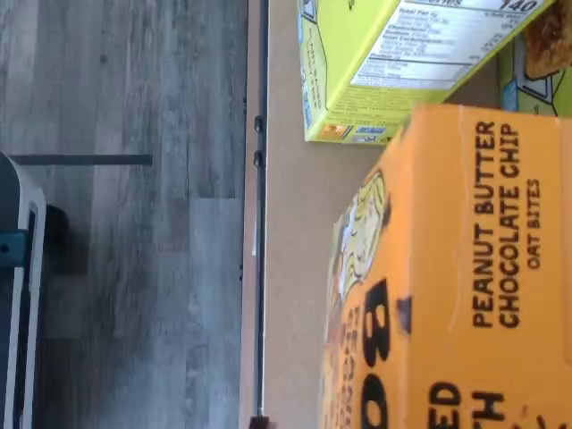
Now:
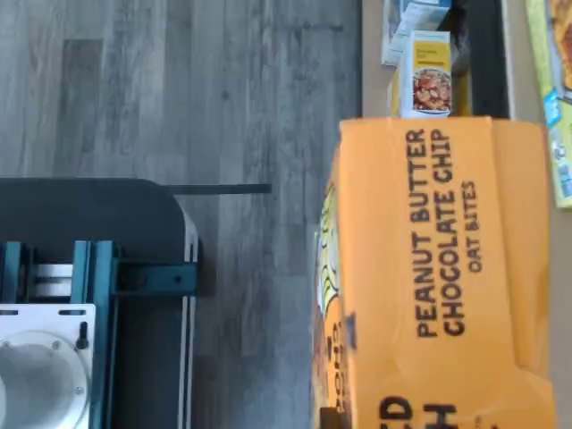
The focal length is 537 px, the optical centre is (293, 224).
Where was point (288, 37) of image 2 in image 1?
[173, 1]
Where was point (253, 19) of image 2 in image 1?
out of view
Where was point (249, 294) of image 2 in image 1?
[125, 272]
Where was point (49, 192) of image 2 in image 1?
out of view
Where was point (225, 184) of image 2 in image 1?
[101, 154]
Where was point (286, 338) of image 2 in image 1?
[163, 317]
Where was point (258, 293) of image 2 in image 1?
[135, 271]
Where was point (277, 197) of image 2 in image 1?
[158, 169]
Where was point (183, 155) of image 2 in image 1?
[55, 122]
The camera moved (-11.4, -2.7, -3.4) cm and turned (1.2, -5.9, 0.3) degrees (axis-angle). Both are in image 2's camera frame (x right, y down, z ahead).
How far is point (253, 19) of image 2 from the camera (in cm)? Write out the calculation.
In image 1: out of view, so can't triangulate
Depth ≈ 113.9 cm
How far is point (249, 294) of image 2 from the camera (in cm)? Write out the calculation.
In image 1: (125, 272)
Lens distortion: small
With the camera's turn undone = (125, 272) rotated by (-1.2, 5.9, -0.3) degrees = (184, 283)
Shift in x = 184 − 249 = -65 px
Pixels from centre = 184 − 293 = -109 px
Depth = (focal length × move right − pixels from centre × move ahead) / shift = (537 × (-11.4) − (-109) × (-3.4)) / (-65) = (-6121.8 − 370.6) / (-65) = -6492.4 / (-65) = 99.9 cm
